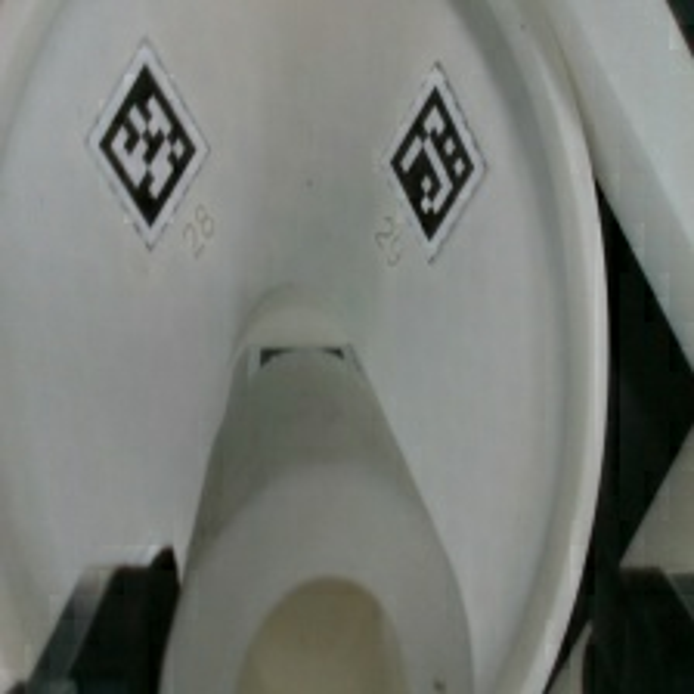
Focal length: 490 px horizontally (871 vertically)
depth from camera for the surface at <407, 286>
About 16.3 centimeters.

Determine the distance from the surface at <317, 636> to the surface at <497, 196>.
~11.8 centimeters

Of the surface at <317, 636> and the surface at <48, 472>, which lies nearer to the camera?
Looks like the surface at <317, 636>.

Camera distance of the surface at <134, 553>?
Roughly 15.9 centimeters.

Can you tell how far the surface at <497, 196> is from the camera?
Depth: 16.4 centimeters.

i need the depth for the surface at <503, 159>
It's about 16.3 centimeters away.

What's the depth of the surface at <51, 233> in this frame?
It's roughly 14.6 centimeters from the lens.

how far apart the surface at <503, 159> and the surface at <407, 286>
They're about 4.0 centimeters apart.

